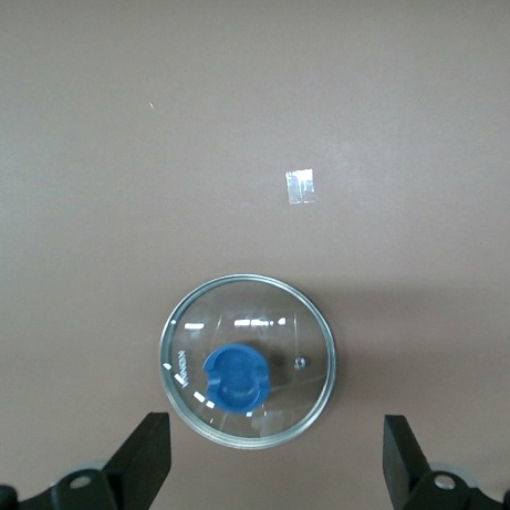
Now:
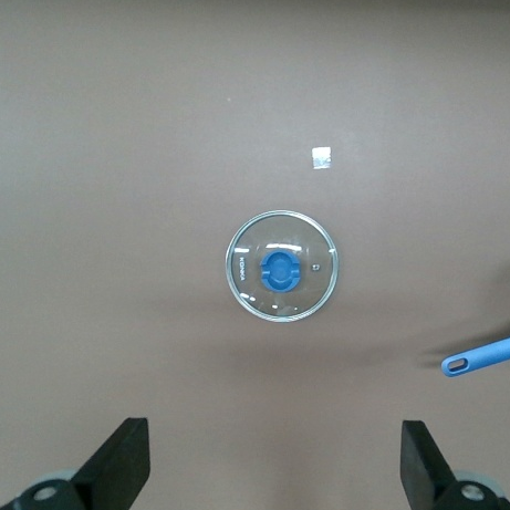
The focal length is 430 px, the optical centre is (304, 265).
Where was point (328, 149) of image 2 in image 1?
[309, 173]
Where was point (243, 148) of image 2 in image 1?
[176, 179]
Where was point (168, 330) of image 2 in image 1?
[81, 462]
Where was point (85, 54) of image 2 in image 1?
out of view
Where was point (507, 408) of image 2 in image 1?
out of view
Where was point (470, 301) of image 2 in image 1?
out of view
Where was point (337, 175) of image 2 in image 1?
[328, 212]
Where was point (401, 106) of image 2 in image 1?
[425, 95]
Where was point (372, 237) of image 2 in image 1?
[389, 309]
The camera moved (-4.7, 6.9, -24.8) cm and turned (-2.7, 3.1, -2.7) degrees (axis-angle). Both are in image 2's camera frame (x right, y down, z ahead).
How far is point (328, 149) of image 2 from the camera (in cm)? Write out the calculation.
Same point in image 1: (309, 173)
Lens distortion: small
Without the rotation = (309, 173) rotated by (2.7, -3.1, 2.7) degrees = (291, 151)
Parallax in x = 291 - 328 = -37 px
Pixels from centre = 291 - 304 = -13 px
Depth = (focal length · move right - pixels from centre · move ahead) / parallax = (430 · (-4.7) - (-13) · (-24.8)) / (-37) = (-2021 - 322.4) / (-37) = -2343.4 / (-37) = 63.3 cm
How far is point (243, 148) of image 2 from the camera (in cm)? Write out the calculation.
Same point in image 1: (176, 179)
Lens distortion: small
Without the rotation = (176, 179) rotated by (2.7, -3.1, 2.7) degrees = (153, 149)
Parallax in x = 153 - 243 = -90 px
Pixels from centre = 153 - 304 = -151 px
Depth = (focal length · move right - pixels from centre · move ahead) / parallax = (430 · (-4.7) - (-151) · (-24.8)) / (-90) = (-2021 - 3744.8) / (-90) = -5765.8 / (-90) = 64.1 cm
